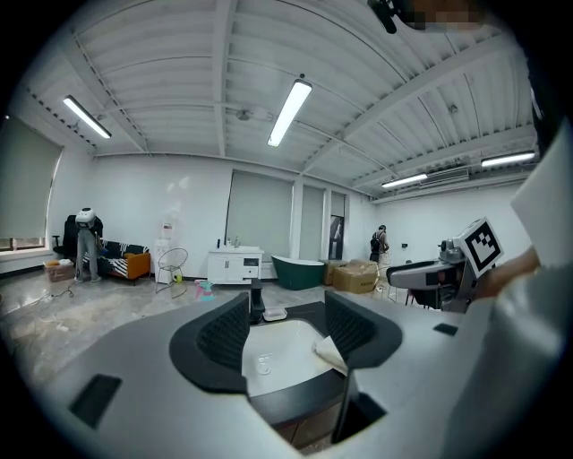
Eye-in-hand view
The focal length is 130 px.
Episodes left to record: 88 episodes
Q1. At what distance from the camera does the spot at column 329, row 350 appear?
A1. 0.31 meters

Q2. How far does the spot at column 306, row 220 lie from the point of view of this shot?
A2. 3.45 meters

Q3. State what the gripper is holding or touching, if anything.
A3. The gripper doesn't appear to be holding anything, as its black jaws are open with a pale surface visible between them.

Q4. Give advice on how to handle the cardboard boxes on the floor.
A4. Support each box from underneath with both hands or arms, and check its weight before lifting it.

Q5. If I drew a straight line from the spot at column 329, row 350 to the spot at column 306, row 220, how long would it be?
A5. 3.21 meters

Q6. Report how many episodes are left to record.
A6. 88 episodes

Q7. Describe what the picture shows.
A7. A fisheye view from a gripper with black jaws shows a white-walled room with ceiling lights, a white cabinet, a dark green bathtub, cardboard boxes, an orange and black sofa, and a couple of people in the background.

